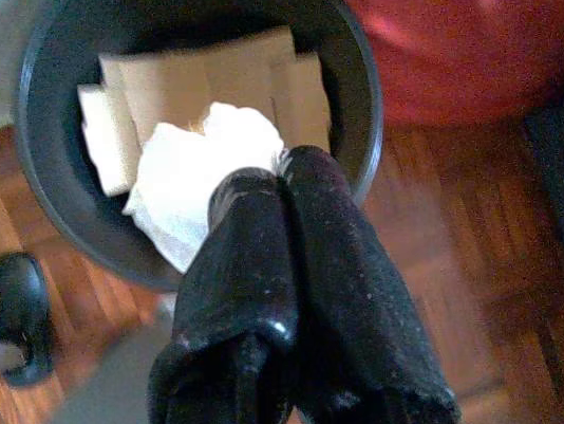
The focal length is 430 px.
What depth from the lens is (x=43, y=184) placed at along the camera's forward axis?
0.340 metres

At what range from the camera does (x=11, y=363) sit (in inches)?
21.13

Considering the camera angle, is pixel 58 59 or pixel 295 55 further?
pixel 295 55

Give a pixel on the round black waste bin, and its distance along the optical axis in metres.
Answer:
[40, 130], 0.361 metres

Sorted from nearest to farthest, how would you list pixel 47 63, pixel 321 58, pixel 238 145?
1. pixel 238 145
2. pixel 47 63
3. pixel 321 58

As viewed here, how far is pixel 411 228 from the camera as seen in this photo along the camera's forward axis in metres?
0.682

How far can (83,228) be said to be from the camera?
350mm

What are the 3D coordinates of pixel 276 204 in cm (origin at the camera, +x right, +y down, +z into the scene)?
(-0.1, -0.1, 6.7)

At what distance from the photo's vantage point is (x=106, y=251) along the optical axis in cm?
34.5

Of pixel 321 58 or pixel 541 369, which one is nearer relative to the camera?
pixel 321 58

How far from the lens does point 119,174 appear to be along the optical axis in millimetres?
451

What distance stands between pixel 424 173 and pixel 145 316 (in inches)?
18.92

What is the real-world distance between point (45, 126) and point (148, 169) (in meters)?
0.318

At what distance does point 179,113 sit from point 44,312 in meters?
0.361

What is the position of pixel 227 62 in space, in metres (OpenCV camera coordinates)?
(-0.062, -0.170, 0.491)

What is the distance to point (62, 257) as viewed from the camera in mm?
619

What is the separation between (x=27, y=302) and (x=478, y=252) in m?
0.680

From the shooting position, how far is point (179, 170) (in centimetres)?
10.7
